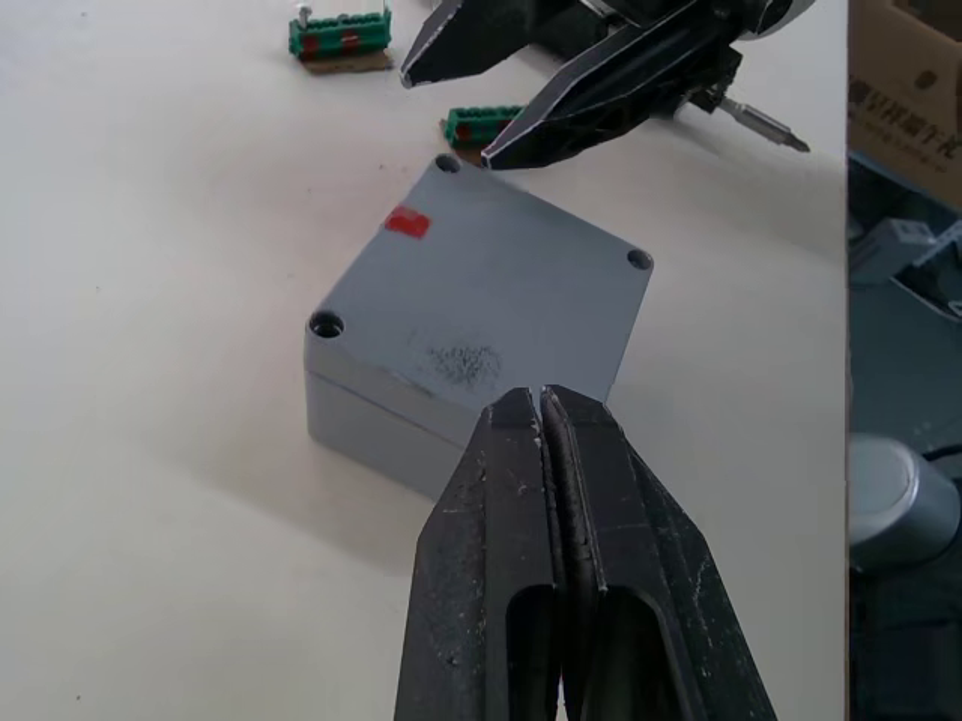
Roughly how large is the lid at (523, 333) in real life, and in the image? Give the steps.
Real size ~ 7.1 cm
Edges: (361, 252), (614, 379)
Size in pixels = sqrt((614 - 361)**2 + (379 - 252)**2) = 283 px
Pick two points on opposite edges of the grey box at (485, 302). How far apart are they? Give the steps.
Real size ~ 9.2 cm
Edges: (397, 480), (538, 198)
Size in pixels = sqrt((538 - 397)**2 + (480 - 198)**2) = 315 px
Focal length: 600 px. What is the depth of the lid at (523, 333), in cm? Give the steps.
Distance = focal length * real size / size in pixels = 600 * 7.1 / 283 = 15.1 cm
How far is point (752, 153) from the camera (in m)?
0.325
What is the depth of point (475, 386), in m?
0.139
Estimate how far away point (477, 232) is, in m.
0.165
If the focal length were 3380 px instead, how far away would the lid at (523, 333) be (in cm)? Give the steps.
Distance = focal length * real size / size in pixels = 3380 * 7.1 / 283 = 84.8 cm
